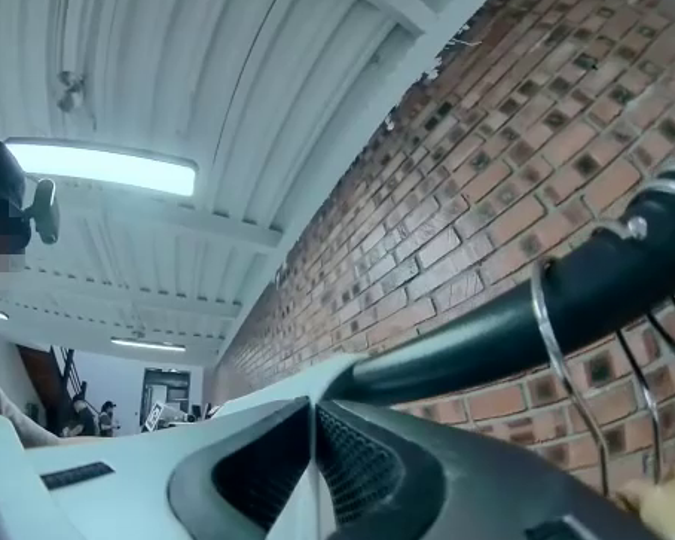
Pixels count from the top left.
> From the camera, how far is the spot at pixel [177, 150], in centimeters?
~111.7cm.
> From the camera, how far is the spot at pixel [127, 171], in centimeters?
~75.2cm.
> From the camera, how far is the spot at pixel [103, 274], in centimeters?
~176.3cm.
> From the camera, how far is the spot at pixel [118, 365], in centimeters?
~399.8cm.
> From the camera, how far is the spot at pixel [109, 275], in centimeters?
~181.6cm.
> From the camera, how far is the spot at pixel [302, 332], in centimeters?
~104.8cm.
